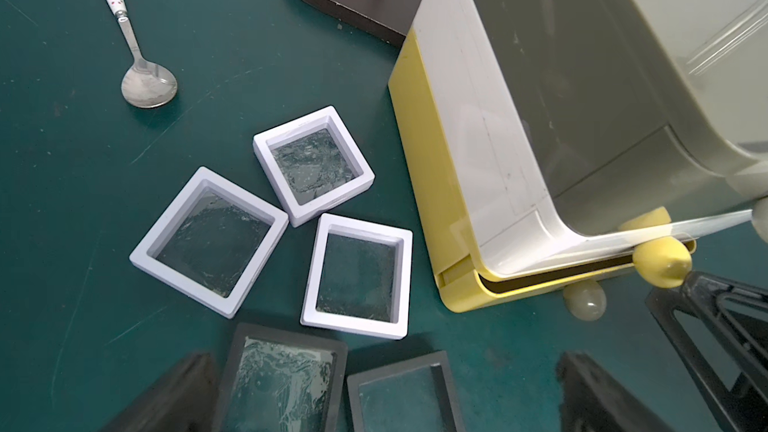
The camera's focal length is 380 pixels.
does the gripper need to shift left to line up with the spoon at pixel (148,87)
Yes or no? yes
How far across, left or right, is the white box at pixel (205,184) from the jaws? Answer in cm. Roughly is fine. left 12 centimeters
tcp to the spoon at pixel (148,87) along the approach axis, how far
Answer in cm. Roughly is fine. approx. 21 centimeters
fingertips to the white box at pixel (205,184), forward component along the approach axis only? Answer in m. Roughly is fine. approx. 0.17 meters
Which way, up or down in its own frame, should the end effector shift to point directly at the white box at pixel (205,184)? down
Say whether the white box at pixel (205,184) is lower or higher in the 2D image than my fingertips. higher
